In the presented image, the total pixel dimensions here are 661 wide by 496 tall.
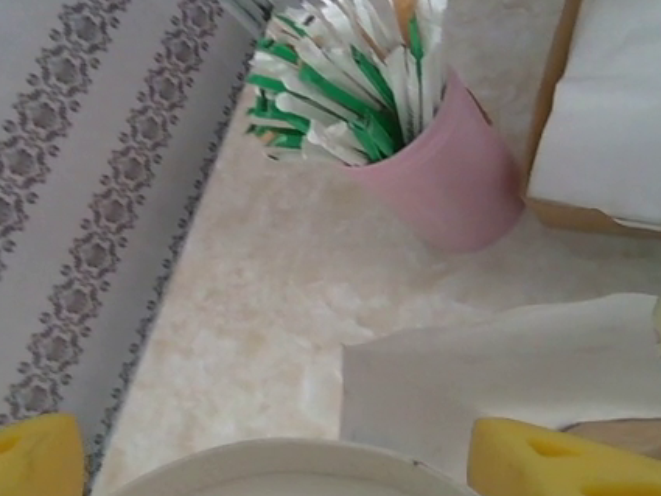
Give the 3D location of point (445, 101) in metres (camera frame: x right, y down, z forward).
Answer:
(0.075, -0.097, 0.408)

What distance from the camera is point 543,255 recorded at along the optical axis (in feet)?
1.631

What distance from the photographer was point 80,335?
0.725 meters

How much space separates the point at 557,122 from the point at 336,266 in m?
0.241

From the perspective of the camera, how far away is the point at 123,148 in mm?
748

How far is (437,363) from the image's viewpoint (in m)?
0.236

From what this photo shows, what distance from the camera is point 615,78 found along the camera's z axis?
469 millimetres

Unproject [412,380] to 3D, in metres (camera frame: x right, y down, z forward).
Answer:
(0.031, 0.050, 0.240)

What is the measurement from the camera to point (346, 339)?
0.568 m

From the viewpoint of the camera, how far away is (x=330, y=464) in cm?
8.2

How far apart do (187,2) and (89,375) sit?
50.7 cm

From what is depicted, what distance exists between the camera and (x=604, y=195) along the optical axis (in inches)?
17.29

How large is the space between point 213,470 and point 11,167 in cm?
66.1

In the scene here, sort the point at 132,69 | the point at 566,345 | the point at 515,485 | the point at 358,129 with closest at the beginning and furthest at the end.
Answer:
the point at 515,485 < the point at 566,345 < the point at 358,129 < the point at 132,69

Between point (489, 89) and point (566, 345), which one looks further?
point (489, 89)

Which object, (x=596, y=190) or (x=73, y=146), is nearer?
(x=596, y=190)

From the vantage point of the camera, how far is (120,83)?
28.92 inches

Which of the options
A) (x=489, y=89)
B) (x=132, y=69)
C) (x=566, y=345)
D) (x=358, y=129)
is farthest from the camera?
(x=132, y=69)

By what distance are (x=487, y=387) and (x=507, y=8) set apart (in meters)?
0.483

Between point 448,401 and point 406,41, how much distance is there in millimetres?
237

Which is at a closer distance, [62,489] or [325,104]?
[62,489]

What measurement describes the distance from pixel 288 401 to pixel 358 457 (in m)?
0.511

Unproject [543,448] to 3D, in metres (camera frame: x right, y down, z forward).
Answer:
(0.028, 0.026, 0.084)
